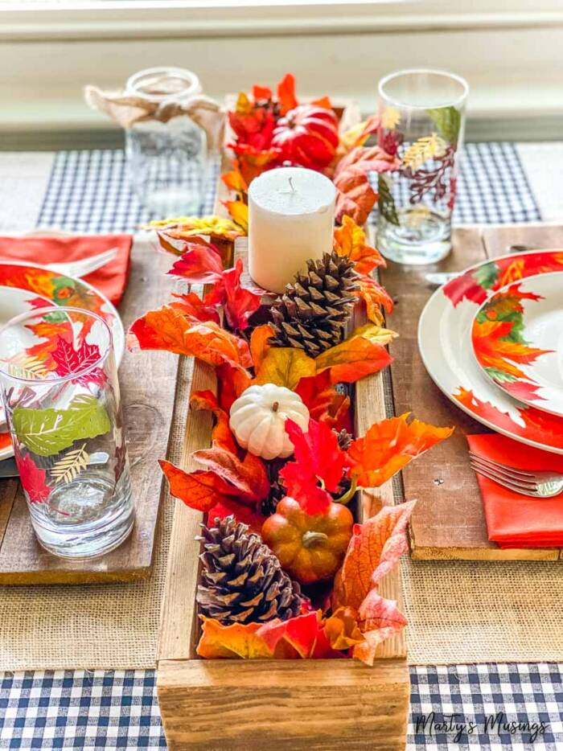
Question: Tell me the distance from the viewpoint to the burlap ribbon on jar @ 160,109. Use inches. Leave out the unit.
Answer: 51.3

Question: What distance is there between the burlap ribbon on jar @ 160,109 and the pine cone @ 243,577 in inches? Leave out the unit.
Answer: 23.4

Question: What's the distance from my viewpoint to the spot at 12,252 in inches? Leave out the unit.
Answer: 48.2

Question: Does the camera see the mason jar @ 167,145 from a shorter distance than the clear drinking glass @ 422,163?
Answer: No.

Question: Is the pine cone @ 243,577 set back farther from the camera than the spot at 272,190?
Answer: No.

